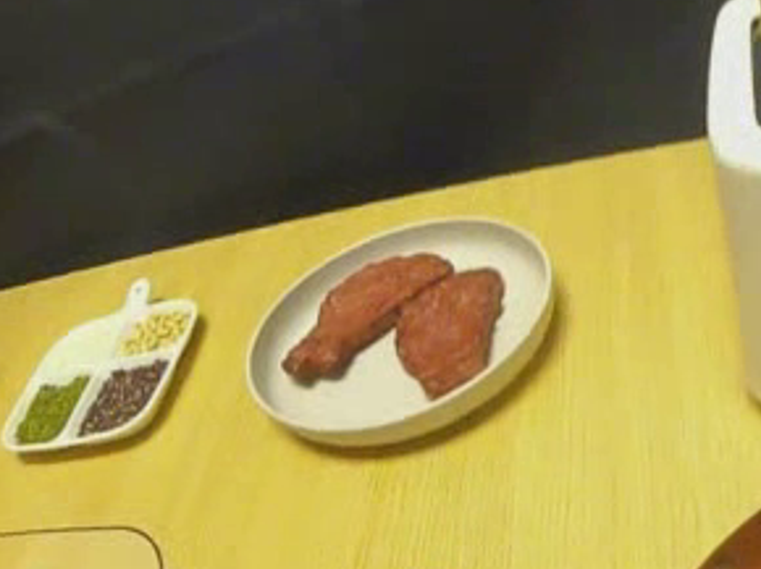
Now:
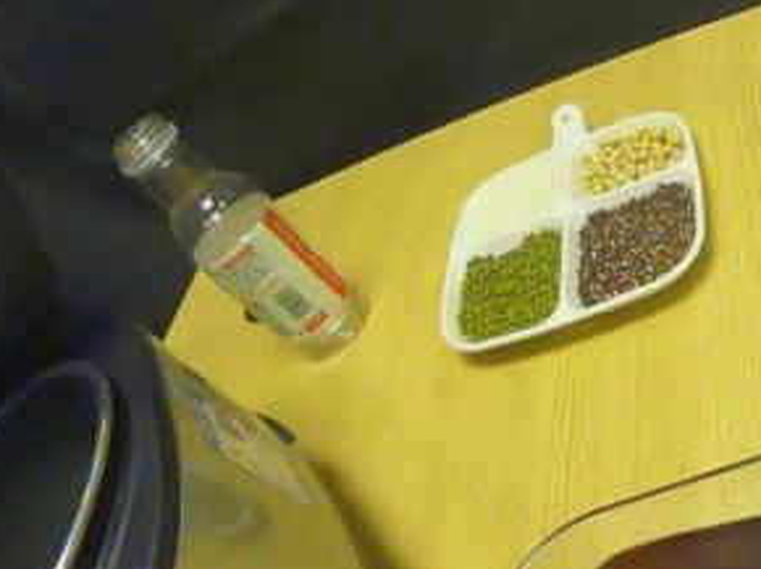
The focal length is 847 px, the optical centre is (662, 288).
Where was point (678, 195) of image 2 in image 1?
[160, 370]
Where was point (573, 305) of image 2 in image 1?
[71, 434]
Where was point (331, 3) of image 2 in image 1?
[28, 152]
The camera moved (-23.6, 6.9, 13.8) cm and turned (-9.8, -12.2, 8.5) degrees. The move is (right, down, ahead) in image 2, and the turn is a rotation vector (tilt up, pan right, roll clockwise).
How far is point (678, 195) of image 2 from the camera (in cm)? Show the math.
Same point in image 1: (160, 370)
Lens distortion: too large to triangulate
Depth ≈ 44.3 cm
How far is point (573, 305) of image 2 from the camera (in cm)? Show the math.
Same point in image 1: (71, 434)
Lens distortion: too large to triangulate
Depth ≈ 41.8 cm
